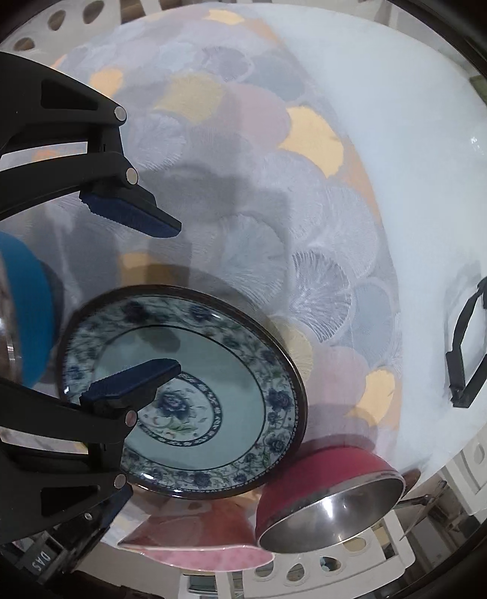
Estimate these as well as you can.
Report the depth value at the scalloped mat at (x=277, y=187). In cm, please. 12.5
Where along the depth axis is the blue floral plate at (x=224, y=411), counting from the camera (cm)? 13.1
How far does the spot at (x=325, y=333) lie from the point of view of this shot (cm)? 13.9
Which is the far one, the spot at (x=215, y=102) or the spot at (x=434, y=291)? spot at (x=434, y=291)
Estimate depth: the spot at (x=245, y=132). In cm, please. 11.9
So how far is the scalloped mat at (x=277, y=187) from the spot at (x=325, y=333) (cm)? 9.6
